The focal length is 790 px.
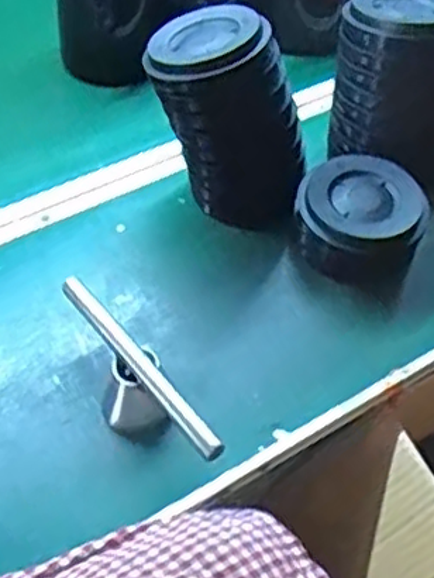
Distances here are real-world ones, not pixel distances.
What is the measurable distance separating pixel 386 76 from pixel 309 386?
33.3 cm

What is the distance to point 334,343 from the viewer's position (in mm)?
728

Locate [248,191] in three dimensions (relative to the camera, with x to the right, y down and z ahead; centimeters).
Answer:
(3.4, -10.4, 83.3)

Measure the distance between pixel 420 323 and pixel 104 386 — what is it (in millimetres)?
295

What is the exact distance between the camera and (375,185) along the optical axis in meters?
0.77

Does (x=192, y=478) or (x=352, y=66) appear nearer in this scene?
(x=192, y=478)

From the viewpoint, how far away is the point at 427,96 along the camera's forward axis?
804mm

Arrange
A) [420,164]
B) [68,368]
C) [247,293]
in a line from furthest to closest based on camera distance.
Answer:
1. [420,164]
2. [247,293]
3. [68,368]

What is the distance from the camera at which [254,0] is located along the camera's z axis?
1.00 metres

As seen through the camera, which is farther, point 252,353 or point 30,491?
point 252,353

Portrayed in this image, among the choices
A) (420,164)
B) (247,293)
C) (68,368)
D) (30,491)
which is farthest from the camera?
(420,164)

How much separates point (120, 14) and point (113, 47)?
0.159 feet

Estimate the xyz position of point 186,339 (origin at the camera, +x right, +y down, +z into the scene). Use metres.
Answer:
(-0.028, 0.046, 0.725)

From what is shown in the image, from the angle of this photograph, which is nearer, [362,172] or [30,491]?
[30,491]

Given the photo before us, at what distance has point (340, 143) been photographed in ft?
2.84

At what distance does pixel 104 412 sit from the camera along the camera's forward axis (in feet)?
2.19

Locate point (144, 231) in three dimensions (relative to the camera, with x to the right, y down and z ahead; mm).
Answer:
(-75, -59, 807)

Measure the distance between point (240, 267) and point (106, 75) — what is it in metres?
0.38

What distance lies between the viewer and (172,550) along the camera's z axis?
0.54m

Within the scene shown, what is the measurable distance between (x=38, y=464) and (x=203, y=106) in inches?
13.94

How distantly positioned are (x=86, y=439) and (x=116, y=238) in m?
0.23

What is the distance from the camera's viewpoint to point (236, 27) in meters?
0.72

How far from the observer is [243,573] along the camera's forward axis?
1.742 ft
